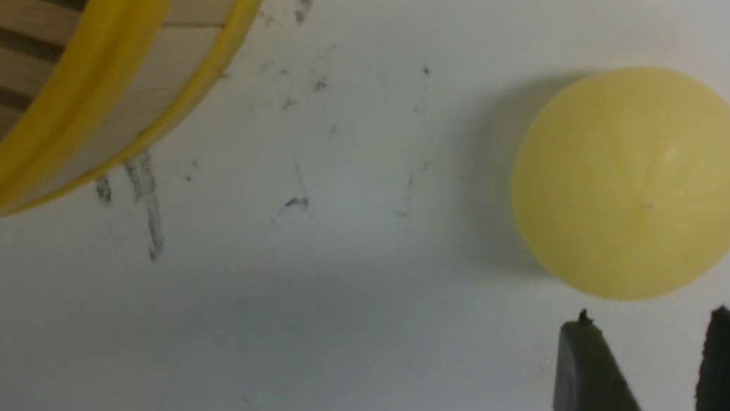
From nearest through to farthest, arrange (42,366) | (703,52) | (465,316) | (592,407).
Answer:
(592,407) → (703,52) → (465,316) → (42,366)

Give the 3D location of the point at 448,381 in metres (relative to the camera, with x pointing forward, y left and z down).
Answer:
(0.186, -0.025, 0.052)

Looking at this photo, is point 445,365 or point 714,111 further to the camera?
point 445,365

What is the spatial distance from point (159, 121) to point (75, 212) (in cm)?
5.0

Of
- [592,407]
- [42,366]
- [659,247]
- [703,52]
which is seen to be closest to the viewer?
[592,407]

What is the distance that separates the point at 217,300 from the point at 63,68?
9.4 centimetres

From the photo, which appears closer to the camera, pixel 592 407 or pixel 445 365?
pixel 592 407

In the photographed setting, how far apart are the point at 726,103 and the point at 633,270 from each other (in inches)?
1.74

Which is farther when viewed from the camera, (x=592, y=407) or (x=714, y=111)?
(x=714, y=111)

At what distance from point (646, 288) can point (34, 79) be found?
0.500 feet

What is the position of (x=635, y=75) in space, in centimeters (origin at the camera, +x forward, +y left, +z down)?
(14.4, -6.2, -3.0)

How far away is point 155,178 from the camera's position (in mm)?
192

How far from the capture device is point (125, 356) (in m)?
0.21

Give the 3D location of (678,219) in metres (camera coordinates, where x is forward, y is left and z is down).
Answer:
(0.129, -0.064, 0.003)

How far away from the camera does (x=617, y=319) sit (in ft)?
0.56

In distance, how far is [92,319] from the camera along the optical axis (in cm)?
20.7

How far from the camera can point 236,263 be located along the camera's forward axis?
0.19m

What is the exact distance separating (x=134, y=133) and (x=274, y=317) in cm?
6.7

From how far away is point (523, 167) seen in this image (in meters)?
0.15

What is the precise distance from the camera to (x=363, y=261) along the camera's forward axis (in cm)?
18.4

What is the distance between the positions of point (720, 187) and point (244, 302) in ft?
0.43

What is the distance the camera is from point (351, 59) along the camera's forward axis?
17.4 centimetres

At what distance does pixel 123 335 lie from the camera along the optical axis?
0.21 meters
